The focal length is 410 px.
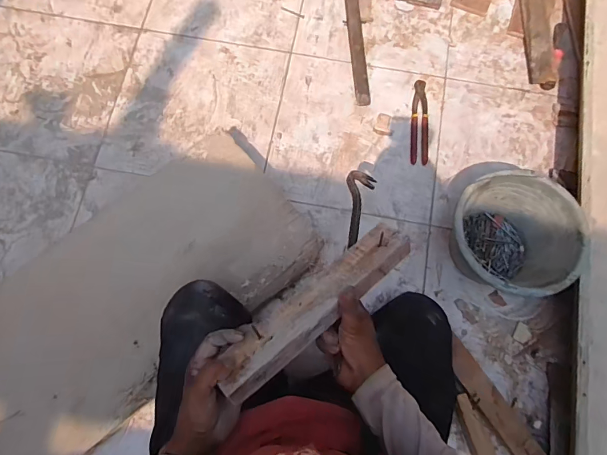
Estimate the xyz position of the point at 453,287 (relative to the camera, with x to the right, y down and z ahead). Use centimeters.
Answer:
(32.6, 13.1, 88.4)

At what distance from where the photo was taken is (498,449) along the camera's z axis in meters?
0.801

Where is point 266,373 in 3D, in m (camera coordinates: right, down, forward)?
(-0.046, 0.183, 0.505)

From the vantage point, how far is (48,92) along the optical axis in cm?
99.6

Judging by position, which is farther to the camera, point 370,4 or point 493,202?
point 370,4

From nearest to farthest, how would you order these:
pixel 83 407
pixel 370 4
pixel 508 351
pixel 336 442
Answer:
pixel 336 442
pixel 83 407
pixel 508 351
pixel 370 4

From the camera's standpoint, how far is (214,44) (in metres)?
1.038

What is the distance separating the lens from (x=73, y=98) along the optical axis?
992 mm

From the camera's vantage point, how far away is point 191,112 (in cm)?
99.1

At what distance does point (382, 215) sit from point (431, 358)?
352mm

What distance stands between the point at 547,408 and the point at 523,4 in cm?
98.2

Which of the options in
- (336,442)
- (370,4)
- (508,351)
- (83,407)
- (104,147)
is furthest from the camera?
(370,4)

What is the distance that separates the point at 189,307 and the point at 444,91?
2.632 feet

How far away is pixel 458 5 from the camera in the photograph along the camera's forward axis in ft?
3.585

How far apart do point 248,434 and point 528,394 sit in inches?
24.18

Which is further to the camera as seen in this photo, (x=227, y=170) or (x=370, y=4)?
(x=370, y=4)

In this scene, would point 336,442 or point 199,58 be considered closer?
point 336,442

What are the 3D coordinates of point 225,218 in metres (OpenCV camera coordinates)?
(-0.160, -0.018, 0.830)

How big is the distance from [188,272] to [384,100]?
2.046ft

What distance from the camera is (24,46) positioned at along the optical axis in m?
1.027

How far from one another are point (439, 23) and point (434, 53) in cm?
9.5

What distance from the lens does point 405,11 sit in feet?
3.563

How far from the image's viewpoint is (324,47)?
3.426ft
